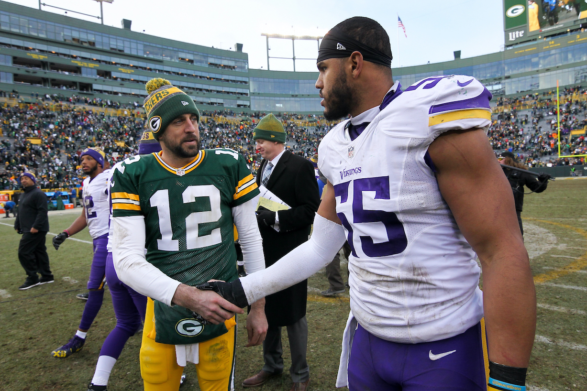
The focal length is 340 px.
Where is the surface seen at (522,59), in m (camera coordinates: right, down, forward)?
(38.04, -22.72, 57.10)

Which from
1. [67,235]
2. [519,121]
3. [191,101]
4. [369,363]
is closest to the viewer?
[369,363]

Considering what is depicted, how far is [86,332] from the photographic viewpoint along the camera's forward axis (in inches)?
153

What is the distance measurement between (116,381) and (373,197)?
3.25 metres

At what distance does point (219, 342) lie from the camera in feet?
6.63

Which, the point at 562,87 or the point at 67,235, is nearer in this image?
the point at 67,235

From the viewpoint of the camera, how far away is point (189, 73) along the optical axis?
60.8m

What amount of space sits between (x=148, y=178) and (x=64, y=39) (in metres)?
61.4

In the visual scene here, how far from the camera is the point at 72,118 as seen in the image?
39.7 m

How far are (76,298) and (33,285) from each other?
5.26 feet

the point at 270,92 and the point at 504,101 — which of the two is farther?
the point at 270,92

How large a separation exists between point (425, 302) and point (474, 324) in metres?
0.21

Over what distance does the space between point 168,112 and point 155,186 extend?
0.48m

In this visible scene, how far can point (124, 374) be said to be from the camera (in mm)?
3330

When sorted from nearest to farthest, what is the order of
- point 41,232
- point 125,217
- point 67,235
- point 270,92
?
point 125,217
point 67,235
point 41,232
point 270,92

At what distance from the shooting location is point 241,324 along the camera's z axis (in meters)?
4.41

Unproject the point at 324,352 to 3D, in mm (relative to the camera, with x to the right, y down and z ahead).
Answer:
(320, 1621, 3511)

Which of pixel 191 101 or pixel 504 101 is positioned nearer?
pixel 191 101

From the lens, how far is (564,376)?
9.38 feet

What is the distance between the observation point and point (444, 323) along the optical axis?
122cm

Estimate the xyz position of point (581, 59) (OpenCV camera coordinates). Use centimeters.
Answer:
(4316, -2033, 5150)

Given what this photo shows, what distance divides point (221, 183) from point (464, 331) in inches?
59.5

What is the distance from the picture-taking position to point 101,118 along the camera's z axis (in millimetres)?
42775
